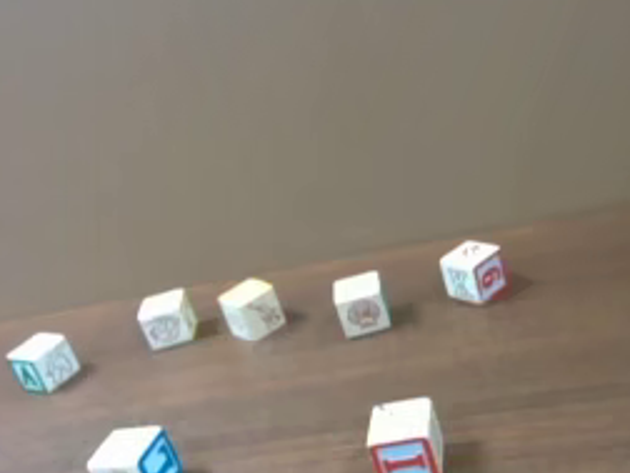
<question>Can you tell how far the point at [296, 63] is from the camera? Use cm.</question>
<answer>59.7 centimeters.</answer>
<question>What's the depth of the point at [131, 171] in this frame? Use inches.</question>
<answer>26.1 inches.</answer>
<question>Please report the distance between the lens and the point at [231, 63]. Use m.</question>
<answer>0.608 meters.</answer>
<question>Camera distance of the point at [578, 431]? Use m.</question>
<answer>0.377 meters.</answer>
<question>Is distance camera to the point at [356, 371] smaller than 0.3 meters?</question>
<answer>No.</answer>
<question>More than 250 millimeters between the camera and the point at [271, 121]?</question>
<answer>Yes.</answer>
